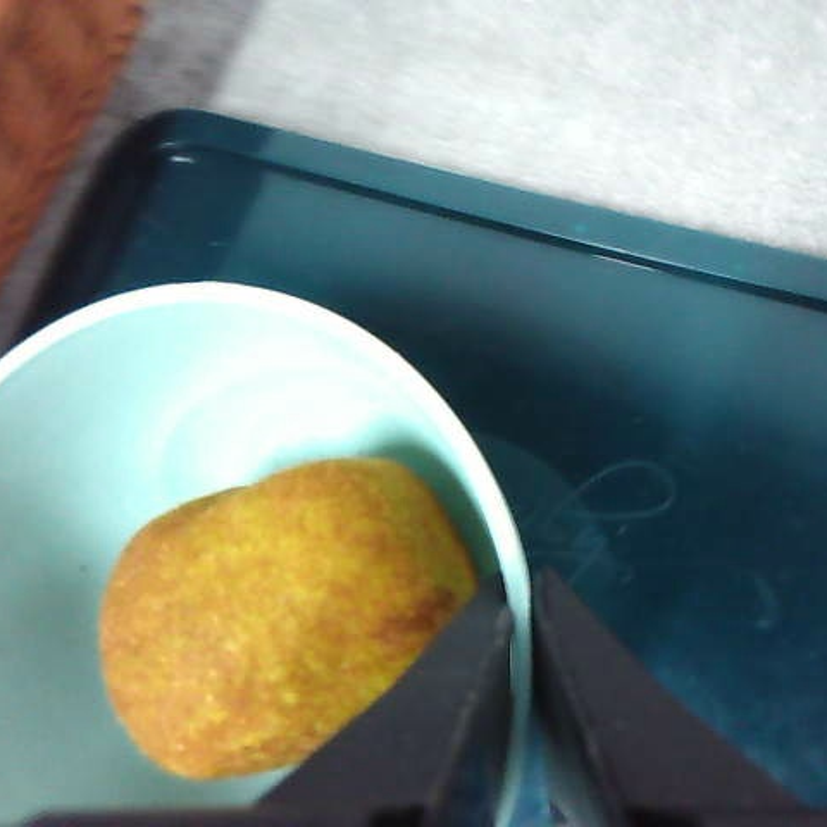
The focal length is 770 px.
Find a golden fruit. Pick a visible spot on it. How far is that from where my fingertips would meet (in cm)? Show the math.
Where the fingertips would meet: pixel (526, 597), depth ≈ 12.3 cm
Golden fruit: pixel (274, 610), depth ≈ 12.9 cm
Ahead = object depth - fingertip depth = 12.9 - 12.3 = 0.6 cm
Right of the fingertips ≈ -4.1 cm
Down from the fingertips ≈ 0.3 cm
Distance = √(ahead² + right² + down²) = √(0.6² + (-4.1)² + 0.3²) = 4.2 cm
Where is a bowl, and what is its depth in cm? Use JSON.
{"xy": [59, 448], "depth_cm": 15.4}
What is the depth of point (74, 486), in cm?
15.9
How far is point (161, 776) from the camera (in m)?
0.16
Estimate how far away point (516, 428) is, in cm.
18.3
